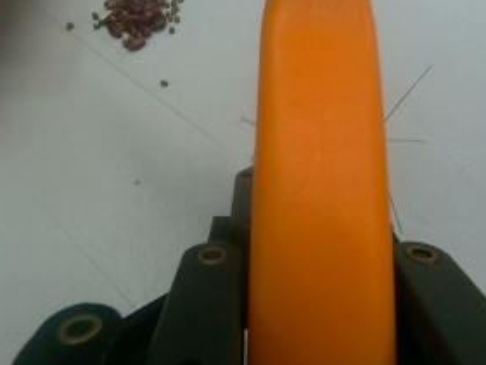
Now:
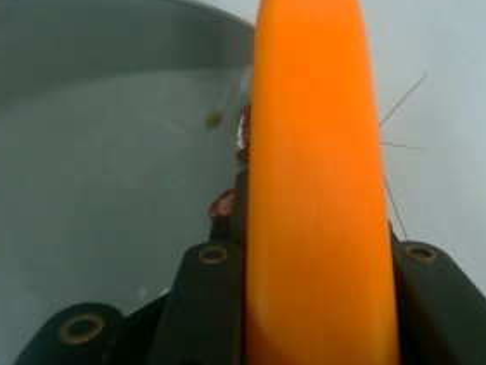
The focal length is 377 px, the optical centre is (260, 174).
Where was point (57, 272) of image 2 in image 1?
out of view
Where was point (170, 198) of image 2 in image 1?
[8, 19]
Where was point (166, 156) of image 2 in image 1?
[4, 6]
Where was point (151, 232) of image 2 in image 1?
[0, 32]
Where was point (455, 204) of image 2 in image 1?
out of view
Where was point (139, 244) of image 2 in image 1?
out of view
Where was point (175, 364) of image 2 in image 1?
on the gripper
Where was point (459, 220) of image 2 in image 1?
out of view
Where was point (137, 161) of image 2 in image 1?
out of view
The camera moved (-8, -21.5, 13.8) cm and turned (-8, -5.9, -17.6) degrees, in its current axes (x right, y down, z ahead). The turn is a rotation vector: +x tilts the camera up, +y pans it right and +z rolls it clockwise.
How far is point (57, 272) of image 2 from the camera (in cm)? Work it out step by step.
In image 1: out of view, so can't triangulate
Depth by eye ≈ 13.3 cm
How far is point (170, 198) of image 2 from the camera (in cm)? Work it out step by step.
In image 1: (8, 19)
Lens distortion: small
With the camera's turn undone = (8, 19) rotated by (8, 5.9, 17.6) degrees = (109, -102)
Disparity in y = -102 - 198 = -300 px
Pixels from centre = -102 - 174 = -276 px
Depth = (focal length * move down - pixels from centre * move ahead) / disparity = (377 * (-21.5) - (-276) * 13.8) / (-300) = (-8105.5 - (-3808.8)) / (-300) = -4296.7 / (-300) = 14.3 cm
